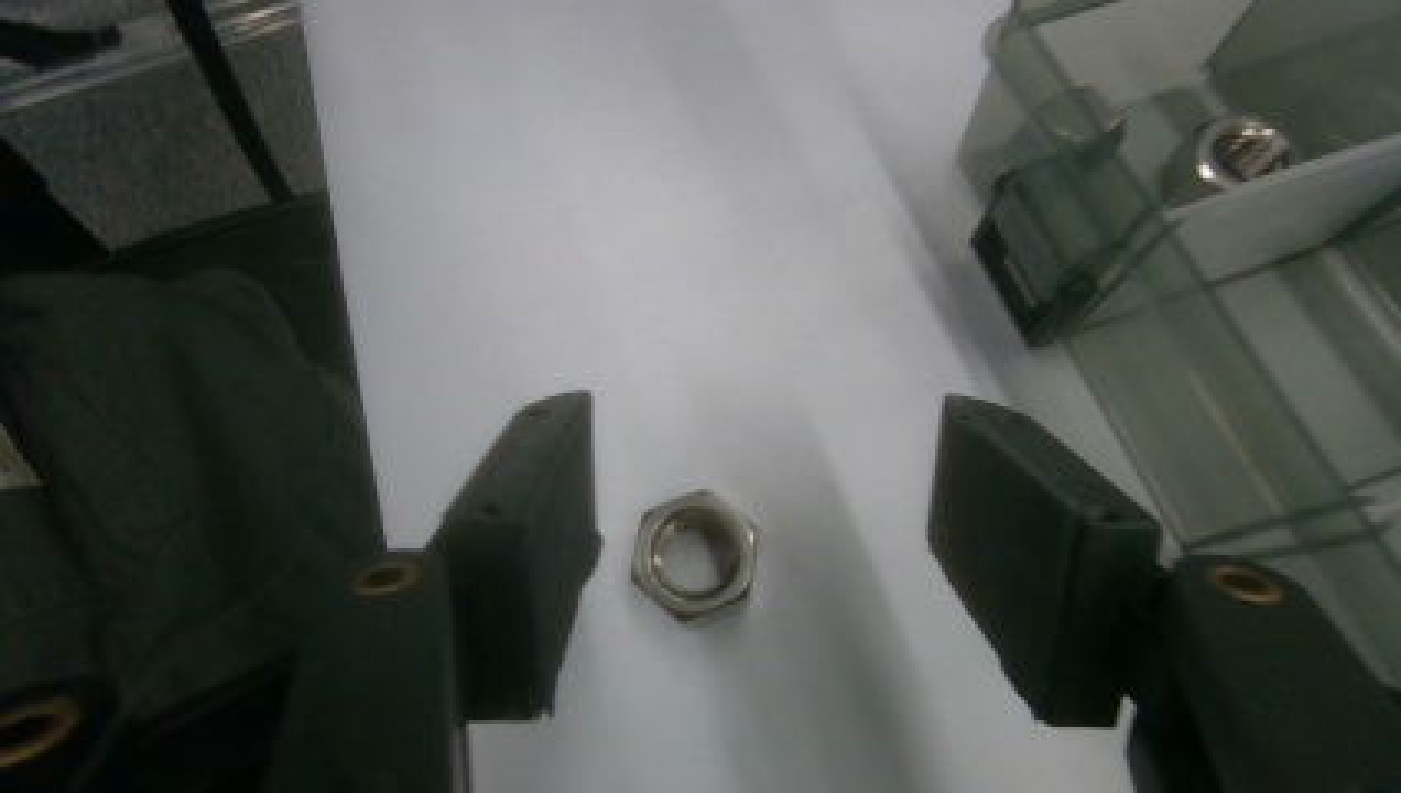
[INFO] the nut at 698,513 observed depth: 129 mm
[INFO] the nut at 698,513 breadth: 20 mm
